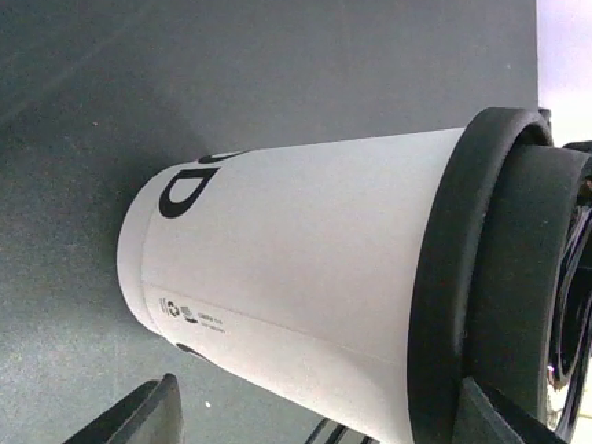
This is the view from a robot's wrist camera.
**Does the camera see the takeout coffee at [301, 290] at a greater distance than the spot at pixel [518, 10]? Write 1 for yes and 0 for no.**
0

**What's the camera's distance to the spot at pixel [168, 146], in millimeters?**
177mm

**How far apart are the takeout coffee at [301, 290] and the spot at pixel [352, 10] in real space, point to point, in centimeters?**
19.4cm

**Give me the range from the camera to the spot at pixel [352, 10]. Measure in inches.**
10.3in

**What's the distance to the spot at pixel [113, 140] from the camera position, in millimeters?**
160mm

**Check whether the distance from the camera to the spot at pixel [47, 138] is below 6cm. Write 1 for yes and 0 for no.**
0

